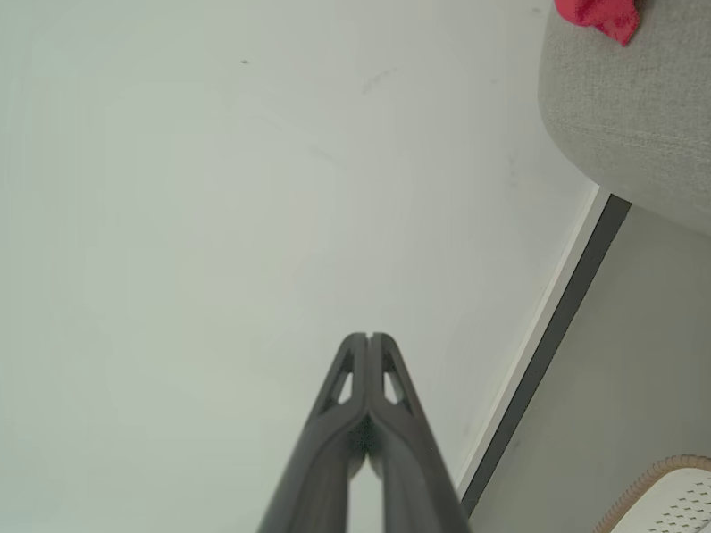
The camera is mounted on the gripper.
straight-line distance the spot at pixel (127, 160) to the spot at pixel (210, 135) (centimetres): 11.8
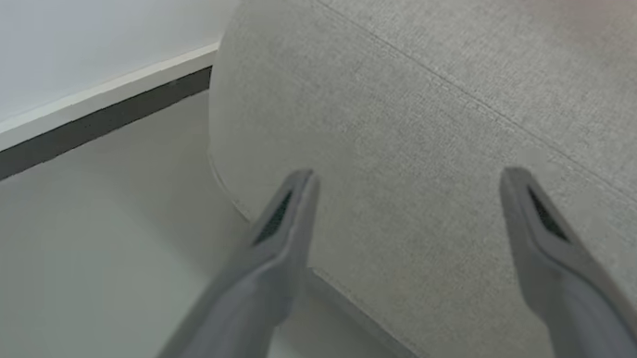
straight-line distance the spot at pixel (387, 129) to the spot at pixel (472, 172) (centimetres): 6.1
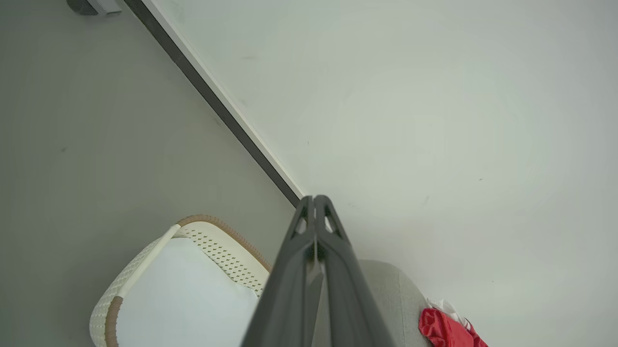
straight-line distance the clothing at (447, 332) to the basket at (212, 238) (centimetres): 56.7
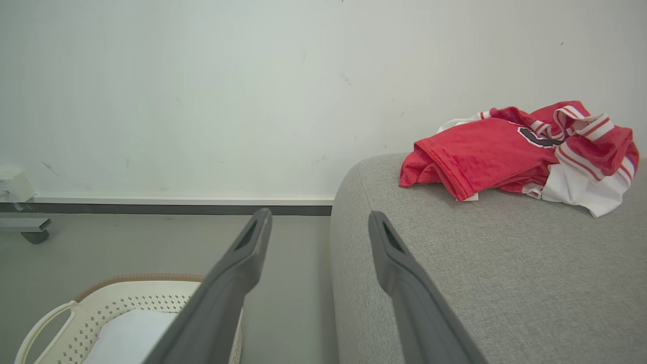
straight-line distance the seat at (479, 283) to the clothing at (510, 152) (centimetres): 17.7
